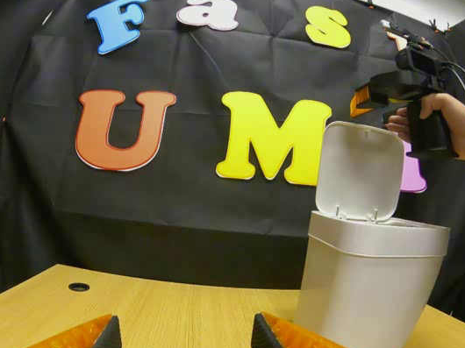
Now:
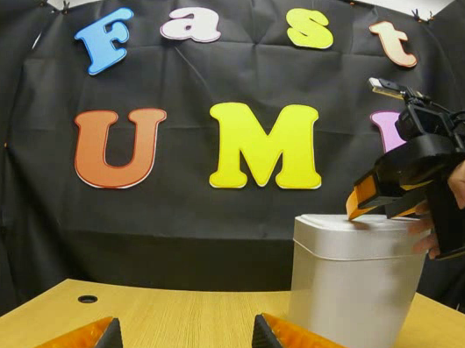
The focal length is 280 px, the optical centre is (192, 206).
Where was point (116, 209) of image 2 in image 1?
[115, 193]
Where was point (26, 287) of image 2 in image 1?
[13, 271]
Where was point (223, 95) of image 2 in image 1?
[236, 84]
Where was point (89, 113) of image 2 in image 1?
[95, 92]
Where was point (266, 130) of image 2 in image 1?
[278, 122]
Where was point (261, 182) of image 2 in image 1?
[269, 175]
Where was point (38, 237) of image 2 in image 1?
[30, 219]
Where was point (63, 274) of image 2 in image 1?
[54, 259]
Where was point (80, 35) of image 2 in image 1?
[93, 14]
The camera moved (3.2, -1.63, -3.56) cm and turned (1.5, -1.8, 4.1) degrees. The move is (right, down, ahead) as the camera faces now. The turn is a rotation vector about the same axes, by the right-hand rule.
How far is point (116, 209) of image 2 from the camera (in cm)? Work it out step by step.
Same point in image 1: (115, 193)
Lens distortion: small
Corrected for the turn = (115, 193) rotated by (-1.5, 1.8, -4.1) degrees = (124, 206)
Disparity in x = 124 - 116 = 8 px, too small to triangulate
Estimated depth ~ 80.9 cm
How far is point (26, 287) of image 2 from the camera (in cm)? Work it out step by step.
Same point in image 1: (13, 271)
Lens distortion: too large to triangulate
Estimated depth ~ 80.7 cm
